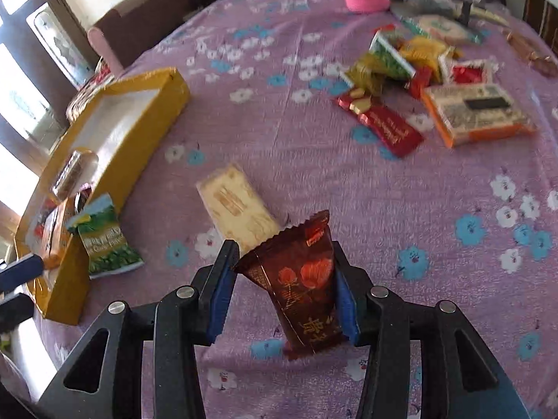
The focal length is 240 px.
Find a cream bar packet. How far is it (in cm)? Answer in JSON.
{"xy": [237, 208], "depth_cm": 16.4}
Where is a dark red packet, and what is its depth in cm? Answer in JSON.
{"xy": [303, 290], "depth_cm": 9.5}
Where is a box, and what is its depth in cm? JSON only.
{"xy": [136, 134], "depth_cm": 21.1}
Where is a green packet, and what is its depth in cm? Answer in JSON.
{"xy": [106, 239], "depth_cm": 16.2}
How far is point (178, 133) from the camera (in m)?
0.24
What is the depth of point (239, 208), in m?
0.16
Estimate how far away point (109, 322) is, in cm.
5.4
